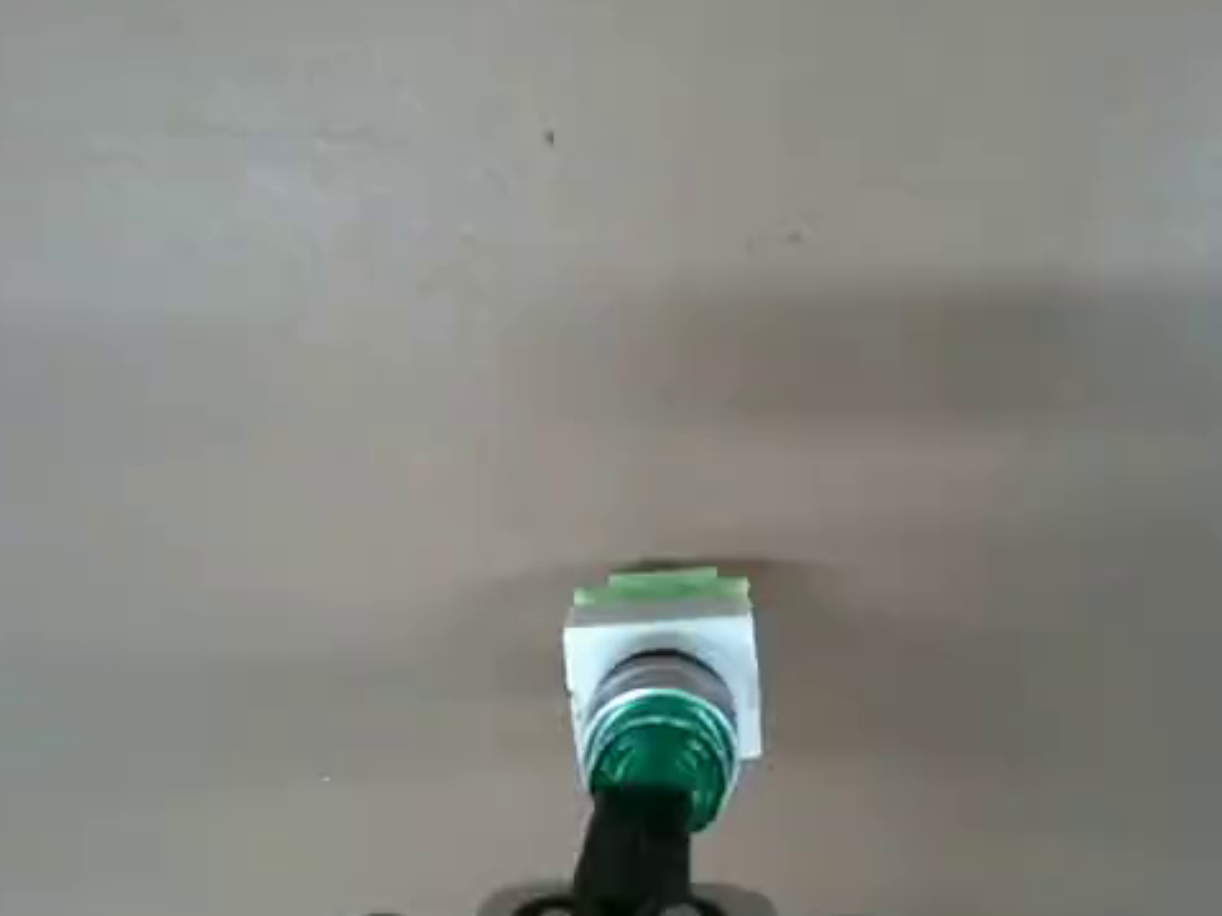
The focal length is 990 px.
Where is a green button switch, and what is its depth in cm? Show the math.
Location: (664, 710)
Edge pixels: (591, 722), (735, 779)
Apparent span = sqrt((735 - 591)**2 + (779 - 722)**2) = 155 px
True span ~ 2.7 cm
Depth = focal length * true span / apparent span = 990 * 2.7 / 155 = 17.2 cm
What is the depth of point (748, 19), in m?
0.202
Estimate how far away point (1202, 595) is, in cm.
23.3
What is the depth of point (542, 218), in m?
0.211
